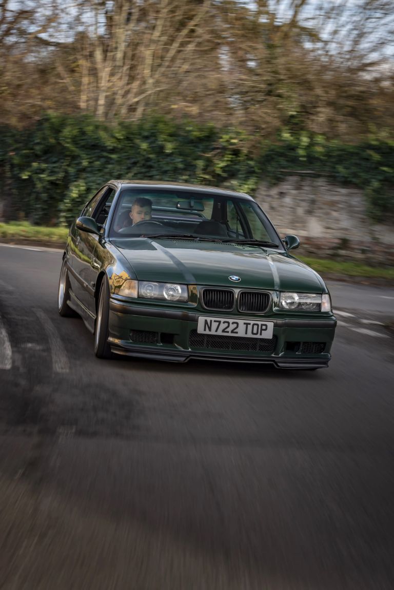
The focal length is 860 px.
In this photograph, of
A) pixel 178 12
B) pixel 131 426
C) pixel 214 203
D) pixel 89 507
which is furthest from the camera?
pixel 178 12

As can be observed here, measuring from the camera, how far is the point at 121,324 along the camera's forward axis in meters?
6.36

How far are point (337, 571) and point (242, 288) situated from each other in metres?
3.51

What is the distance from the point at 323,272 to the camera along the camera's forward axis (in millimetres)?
16891

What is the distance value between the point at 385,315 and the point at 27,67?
16532mm

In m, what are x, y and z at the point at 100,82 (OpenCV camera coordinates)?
(-2.76, -6.08, 24.45)

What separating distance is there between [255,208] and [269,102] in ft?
43.4

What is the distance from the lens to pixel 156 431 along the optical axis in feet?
15.7

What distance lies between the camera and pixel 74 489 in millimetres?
3721

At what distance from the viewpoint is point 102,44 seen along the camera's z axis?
24.7 metres

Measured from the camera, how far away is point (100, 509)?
3512 millimetres

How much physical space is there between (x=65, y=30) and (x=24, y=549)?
23.5m

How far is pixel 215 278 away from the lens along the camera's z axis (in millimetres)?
6418

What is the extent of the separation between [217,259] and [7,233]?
1379cm

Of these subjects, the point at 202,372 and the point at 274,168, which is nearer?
the point at 202,372

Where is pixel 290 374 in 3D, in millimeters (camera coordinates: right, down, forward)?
(753, 637, 6891)

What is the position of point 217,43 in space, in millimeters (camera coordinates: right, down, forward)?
(564, -6834, 23281)

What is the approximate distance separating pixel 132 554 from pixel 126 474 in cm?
95

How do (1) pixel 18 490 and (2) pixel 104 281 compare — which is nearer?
(1) pixel 18 490

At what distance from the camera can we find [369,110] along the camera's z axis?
20766mm

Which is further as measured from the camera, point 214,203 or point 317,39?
point 317,39

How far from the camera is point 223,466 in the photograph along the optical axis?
423 centimetres

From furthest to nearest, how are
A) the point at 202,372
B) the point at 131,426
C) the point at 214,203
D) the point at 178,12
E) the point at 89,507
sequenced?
the point at 178,12 → the point at 214,203 → the point at 202,372 → the point at 131,426 → the point at 89,507
